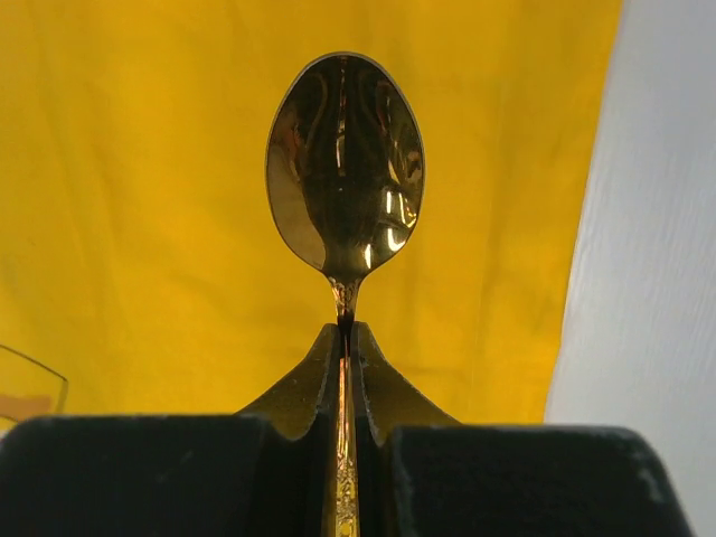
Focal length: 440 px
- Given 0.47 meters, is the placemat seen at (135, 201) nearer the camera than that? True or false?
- True
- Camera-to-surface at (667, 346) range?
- Its depth is about 0.23 meters.
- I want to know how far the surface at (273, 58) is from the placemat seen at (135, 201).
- That's roughly 0.12 meters.
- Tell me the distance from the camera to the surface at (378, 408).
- Approximately 0.08 meters.
